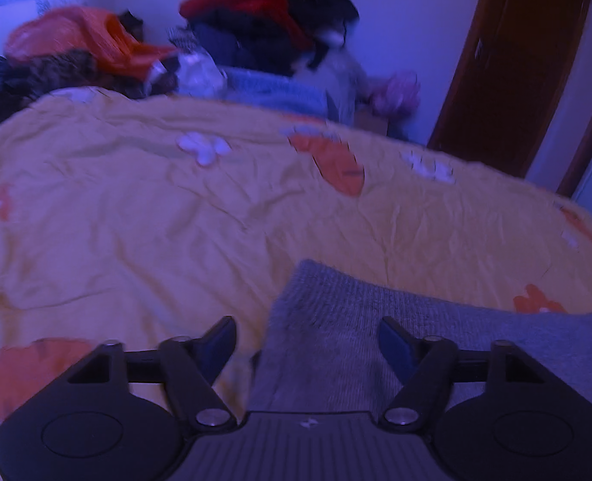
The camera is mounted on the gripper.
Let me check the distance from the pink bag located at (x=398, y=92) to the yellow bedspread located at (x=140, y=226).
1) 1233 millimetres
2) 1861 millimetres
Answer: 2)
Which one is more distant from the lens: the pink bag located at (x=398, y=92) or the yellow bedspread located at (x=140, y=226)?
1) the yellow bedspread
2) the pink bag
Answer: 2)
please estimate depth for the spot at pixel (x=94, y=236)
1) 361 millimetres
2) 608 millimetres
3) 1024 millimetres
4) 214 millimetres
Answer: 4)
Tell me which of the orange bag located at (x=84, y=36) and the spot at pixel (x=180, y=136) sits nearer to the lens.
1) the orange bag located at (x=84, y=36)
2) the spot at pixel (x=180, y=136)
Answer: 2)
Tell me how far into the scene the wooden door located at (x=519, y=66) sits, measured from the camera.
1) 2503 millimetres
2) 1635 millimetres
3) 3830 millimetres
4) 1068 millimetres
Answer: 2)
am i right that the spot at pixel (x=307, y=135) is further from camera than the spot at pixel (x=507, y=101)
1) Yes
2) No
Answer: 2)
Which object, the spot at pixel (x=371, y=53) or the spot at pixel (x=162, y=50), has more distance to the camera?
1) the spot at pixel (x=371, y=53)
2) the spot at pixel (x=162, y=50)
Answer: 1)
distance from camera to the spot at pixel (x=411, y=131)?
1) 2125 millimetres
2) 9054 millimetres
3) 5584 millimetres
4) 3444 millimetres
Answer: 1)
